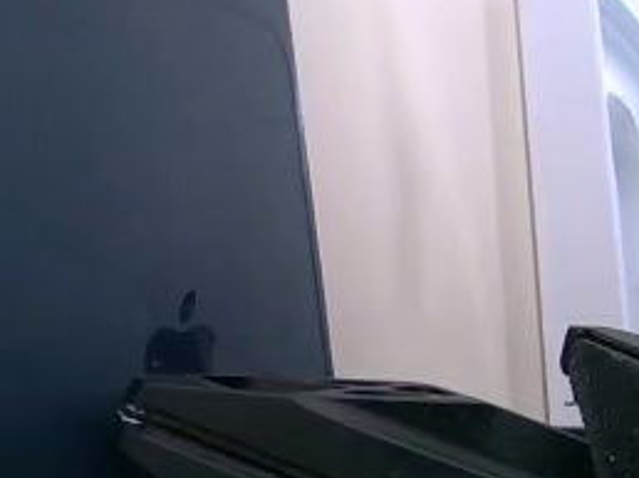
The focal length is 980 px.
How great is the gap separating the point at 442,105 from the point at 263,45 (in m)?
0.09

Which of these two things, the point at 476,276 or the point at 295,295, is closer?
the point at 295,295

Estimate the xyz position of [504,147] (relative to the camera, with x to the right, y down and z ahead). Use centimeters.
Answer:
(4.6, -2.3, 26.4)

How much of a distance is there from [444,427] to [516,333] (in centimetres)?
14.6

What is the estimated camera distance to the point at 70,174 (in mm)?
113

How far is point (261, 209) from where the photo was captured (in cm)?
14.7

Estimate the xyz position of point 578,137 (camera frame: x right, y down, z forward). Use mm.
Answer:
(66, -26, 270)

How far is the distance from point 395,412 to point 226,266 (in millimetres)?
36

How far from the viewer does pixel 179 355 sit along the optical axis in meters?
0.12

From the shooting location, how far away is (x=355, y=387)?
110 mm

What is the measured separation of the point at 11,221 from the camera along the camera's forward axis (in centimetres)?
10.4

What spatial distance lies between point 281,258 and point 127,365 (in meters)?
0.04

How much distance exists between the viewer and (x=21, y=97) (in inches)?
4.30

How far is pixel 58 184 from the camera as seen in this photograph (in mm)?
111

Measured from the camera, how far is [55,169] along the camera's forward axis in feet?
0.36

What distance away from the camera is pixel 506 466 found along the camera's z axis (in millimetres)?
111

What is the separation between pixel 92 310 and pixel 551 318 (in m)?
0.18

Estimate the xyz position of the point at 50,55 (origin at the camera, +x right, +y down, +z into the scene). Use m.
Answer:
(-0.032, -0.022, 0.115)
